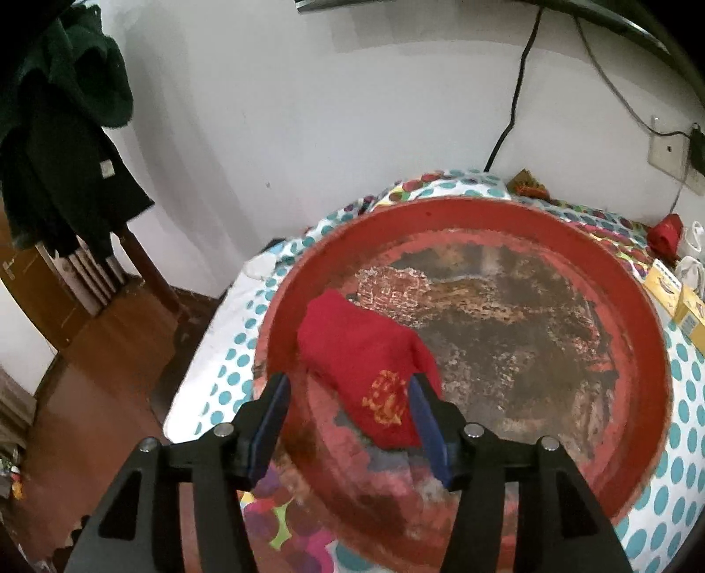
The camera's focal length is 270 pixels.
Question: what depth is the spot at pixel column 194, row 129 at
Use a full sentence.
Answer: The camera sees the spot at pixel column 194, row 129 at a depth of 49.6 centimeters.

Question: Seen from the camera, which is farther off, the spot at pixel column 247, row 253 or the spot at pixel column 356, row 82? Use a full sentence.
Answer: Seen from the camera, of the spot at pixel column 247, row 253 and the spot at pixel column 356, row 82 the further one is the spot at pixel column 247, row 253.

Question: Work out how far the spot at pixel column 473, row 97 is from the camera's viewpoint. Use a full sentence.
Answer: Along the camera's viewing axis, the spot at pixel column 473, row 97 is 27.3 centimeters out.

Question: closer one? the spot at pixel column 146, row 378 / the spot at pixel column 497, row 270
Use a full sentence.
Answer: In the depth comparison of the spot at pixel column 146, row 378 and the spot at pixel column 497, row 270, the closer one is the spot at pixel column 497, row 270.

